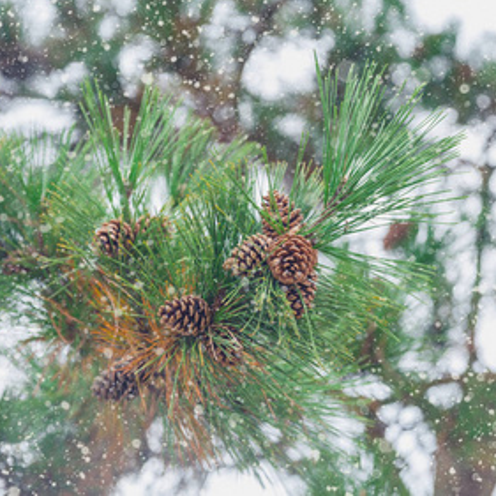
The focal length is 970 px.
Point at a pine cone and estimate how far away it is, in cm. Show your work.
Location: (186, 315)
Edges: (159, 313), (210, 316)
Size in the image = sqrt((210 - 159)^2 + (316 - 313)^2) = 51 px
Actual size ≈ 5.0 cm
Distance = focal length * actual size / size in the image = 970 * 5.0 / 51 = 95.1 cm
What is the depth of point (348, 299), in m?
1.01
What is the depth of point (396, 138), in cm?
94.5
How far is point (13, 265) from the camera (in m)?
1.08
